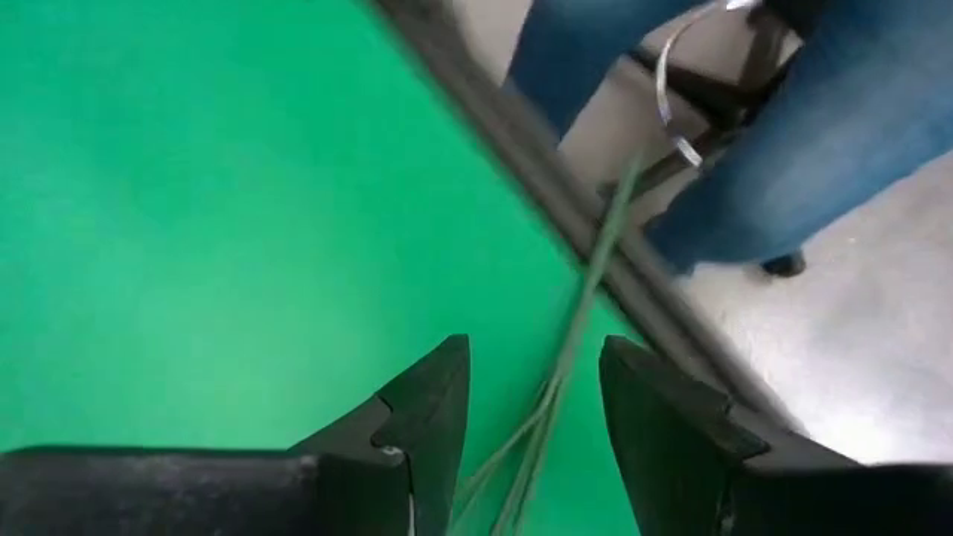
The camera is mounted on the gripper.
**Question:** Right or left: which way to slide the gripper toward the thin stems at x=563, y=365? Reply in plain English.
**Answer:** The side of the gripper that the thin stems at x=563, y=365 is on is the right.

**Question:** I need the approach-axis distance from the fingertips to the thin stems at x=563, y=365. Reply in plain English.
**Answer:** The forward offset of the thin stems at x=563, y=365 from the gripper's fingertips along the approach axis is 4.7 centimeters.

